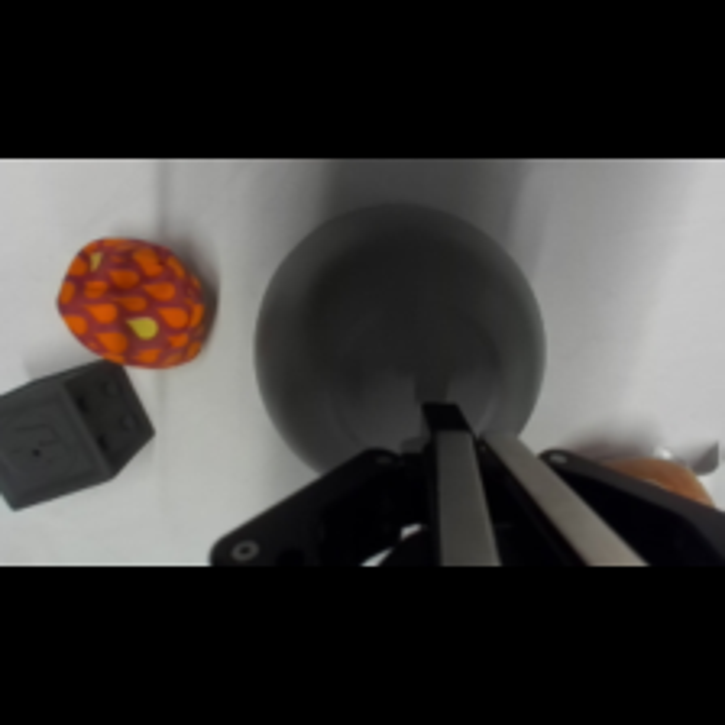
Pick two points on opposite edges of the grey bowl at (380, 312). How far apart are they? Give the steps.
Real span ≈ 15.0 cm
Edge pixels: (257, 358), (536, 302)
Apparent span = √((536 − 257)² + (358 − 302)²) = 285 px
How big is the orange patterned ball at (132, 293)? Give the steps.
Real span ≈ 5.9 cm
Edge pixels: (132, 241), (132, 364)
Apparent span = 364 − 241 = 123 px
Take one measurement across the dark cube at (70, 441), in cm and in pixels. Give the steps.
Real span ≈ 5.7 cm
Edge pixels: (50, 380), (86, 487)
Apparent span = √((86 − 50)² + (487 − 380)²) = 113 px
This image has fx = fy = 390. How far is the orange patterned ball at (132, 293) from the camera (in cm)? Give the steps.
Distance from the camera = focal length × real span ÷ apparent span = 390 × 5.9 ÷ 123 = 18.7 cm
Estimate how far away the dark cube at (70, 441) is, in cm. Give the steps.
Distance from the camera = focal length × real span ÷ apparent span = 390 × 5.7 ÷ 113 = 19.7 cm
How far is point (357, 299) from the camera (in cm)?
18.3
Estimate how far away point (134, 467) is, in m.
0.255
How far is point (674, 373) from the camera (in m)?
0.268
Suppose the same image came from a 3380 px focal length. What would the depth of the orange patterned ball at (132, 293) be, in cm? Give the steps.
Distance from the camera = focal length × real span ÷ apparent span = 3380 × 5.9 ÷ 123 = 162.1 cm
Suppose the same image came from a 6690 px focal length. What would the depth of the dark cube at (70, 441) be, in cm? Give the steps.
Distance from the camera = focal length × real span ÷ apparent span = 6690 × 5.7 ÷ 113 = 337.5 cm
